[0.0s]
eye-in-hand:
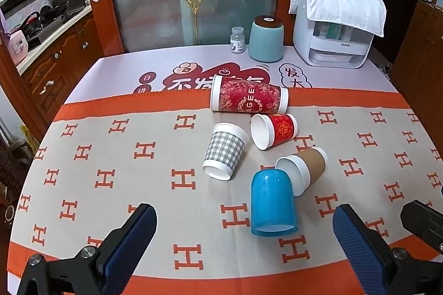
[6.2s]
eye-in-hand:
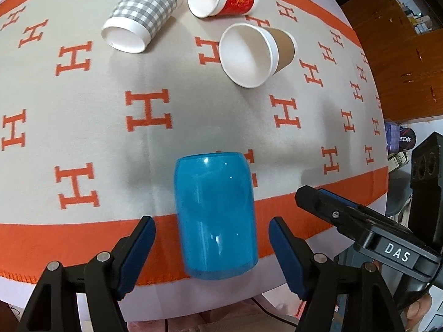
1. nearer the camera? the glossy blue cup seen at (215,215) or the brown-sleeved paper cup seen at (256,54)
The glossy blue cup is closer.
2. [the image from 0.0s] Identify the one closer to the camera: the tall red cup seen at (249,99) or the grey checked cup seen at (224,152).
I'd say the grey checked cup.
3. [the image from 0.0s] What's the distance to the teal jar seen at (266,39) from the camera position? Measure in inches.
The teal jar seen at (266,39) sits about 23.9 inches away.
